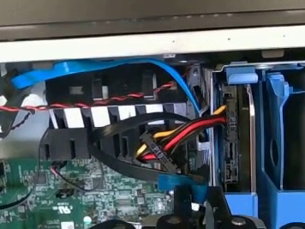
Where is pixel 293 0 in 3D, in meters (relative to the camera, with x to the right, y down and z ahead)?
(0.070, -0.056, 0.161)

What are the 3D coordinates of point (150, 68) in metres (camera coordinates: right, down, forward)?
(-0.001, -0.032, 0.240)

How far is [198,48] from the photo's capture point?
0.170 metres

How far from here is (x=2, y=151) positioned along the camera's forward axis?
363 millimetres

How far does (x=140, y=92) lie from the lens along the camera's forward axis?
239 millimetres

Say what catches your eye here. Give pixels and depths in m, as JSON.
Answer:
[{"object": "disk", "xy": [235, 135], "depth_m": 0.192}]

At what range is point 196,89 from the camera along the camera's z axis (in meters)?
0.251

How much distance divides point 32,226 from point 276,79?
29.4cm

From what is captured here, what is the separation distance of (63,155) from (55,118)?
31 mm

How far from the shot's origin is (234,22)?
6.56 inches

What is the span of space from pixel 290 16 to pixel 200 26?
4.6 centimetres

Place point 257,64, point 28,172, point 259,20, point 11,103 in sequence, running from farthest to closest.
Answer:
point 28,172 → point 11,103 → point 257,64 → point 259,20

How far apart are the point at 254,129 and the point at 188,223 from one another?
0.104 metres

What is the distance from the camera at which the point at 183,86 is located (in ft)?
0.766

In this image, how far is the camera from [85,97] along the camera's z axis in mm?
249

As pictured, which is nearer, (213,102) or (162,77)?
(213,102)

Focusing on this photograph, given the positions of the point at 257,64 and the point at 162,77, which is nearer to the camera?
the point at 257,64

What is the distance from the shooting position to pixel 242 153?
0.643ft
